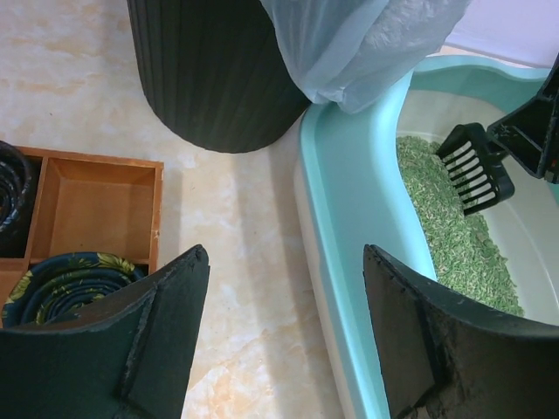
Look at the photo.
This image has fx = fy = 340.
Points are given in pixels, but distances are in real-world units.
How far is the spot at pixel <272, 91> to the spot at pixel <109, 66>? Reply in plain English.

roughly 20.8 cm

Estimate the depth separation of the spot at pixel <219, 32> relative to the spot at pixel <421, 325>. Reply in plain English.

About 13.2 cm.

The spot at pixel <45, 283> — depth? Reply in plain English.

Looks like 23.4 cm.

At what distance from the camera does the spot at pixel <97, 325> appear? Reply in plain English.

Estimated at 6.7 cm.

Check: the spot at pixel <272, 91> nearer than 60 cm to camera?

Yes

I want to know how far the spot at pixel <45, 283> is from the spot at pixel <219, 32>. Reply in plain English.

Looks like 20.7 cm.

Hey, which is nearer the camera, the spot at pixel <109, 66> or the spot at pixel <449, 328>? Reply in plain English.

The closer one is the spot at pixel <449, 328>.

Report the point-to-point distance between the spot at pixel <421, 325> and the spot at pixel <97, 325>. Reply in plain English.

The distance is about 7.4 cm.

